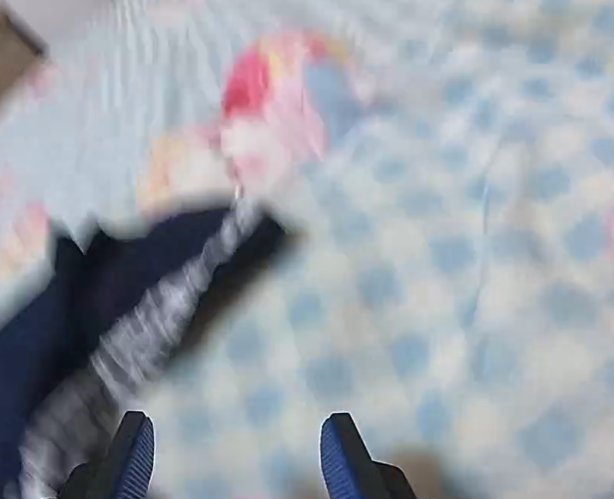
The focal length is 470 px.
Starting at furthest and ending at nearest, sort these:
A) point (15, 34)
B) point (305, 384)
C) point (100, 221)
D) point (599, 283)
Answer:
1. point (15, 34)
2. point (100, 221)
3. point (305, 384)
4. point (599, 283)

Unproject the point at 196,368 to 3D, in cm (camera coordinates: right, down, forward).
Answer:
(-4.7, 5.1, 19.3)

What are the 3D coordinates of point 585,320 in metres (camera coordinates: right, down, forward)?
(0.081, 0.017, 0.117)

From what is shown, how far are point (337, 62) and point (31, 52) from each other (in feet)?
6.946

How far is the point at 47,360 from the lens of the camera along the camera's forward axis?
26.7 cm

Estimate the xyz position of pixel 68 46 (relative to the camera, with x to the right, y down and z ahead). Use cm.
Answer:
(-68.1, -63.7, 118.4)

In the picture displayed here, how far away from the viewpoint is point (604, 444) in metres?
0.096

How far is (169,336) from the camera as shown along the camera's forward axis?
0.211 meters

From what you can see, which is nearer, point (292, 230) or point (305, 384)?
point (305, 384)

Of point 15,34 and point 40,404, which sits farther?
point 15,34

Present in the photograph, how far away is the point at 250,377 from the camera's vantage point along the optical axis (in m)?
0.177

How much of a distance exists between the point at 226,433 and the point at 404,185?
12.8 cm

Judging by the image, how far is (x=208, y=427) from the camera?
17.3 centimetres

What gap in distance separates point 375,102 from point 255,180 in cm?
8.6

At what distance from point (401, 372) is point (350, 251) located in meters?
0.058

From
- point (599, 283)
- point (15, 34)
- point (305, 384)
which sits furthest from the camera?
point (15, 34)

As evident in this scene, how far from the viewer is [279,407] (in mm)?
164

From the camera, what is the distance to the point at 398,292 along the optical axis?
17.0 centimetres

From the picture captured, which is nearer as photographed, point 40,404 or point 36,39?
point 40,404

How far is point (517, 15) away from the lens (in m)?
0.190

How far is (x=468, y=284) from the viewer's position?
0.154 meters

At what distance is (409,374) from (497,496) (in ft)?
0.168

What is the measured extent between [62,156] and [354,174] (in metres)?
0.501
